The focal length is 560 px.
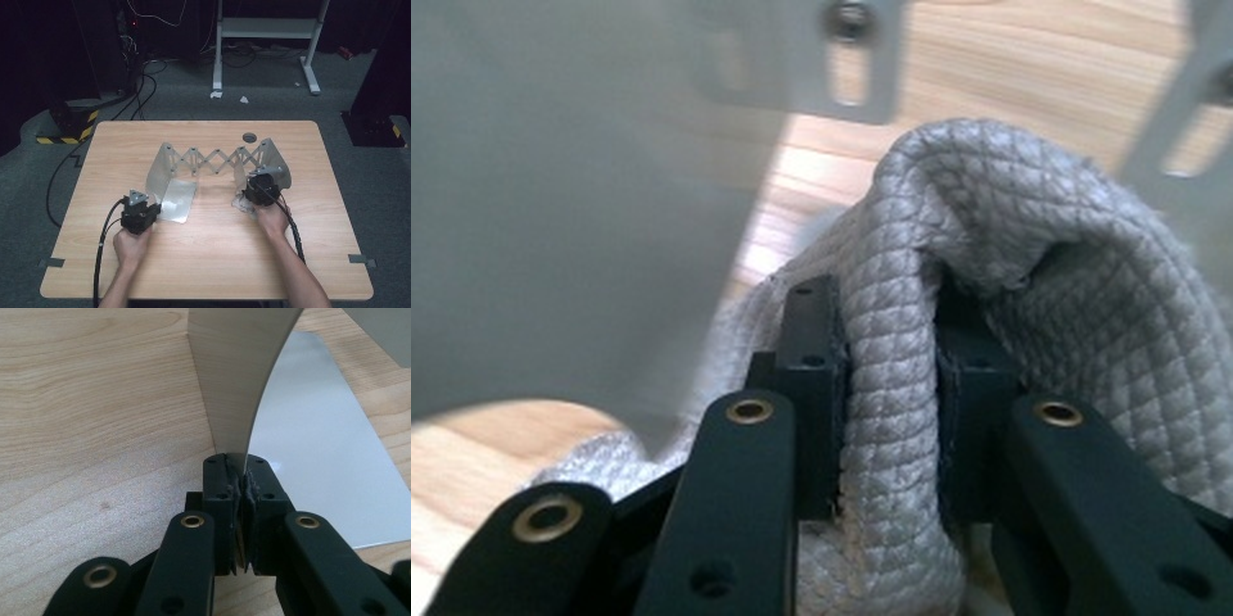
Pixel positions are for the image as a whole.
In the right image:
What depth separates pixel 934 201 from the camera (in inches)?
3.18

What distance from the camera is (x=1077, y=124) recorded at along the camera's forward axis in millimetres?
142

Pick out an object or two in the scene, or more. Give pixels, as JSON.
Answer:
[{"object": "grey woven cloth", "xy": [1100, 339]}]

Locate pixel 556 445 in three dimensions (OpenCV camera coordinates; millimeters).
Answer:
(-53, 28, 112)

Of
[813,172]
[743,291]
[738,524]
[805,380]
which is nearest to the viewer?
[738,524]

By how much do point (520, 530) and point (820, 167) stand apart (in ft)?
0.347

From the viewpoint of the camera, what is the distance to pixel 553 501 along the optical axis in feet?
0.196

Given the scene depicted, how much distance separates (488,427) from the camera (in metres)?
0.114

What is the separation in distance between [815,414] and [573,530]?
1.26 inches

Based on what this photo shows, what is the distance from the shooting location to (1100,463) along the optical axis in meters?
0.061

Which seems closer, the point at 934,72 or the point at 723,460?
the point at 723,460

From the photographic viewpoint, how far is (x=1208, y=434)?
74 mm

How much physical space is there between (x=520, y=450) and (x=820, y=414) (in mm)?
72

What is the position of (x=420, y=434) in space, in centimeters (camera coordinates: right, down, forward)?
(-8.2, 2.6, 11.4)

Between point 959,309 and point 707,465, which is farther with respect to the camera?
point 959,309

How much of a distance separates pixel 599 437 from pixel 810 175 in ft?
0.255

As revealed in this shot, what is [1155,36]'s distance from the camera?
0.508ft

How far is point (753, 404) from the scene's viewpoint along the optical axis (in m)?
0.072
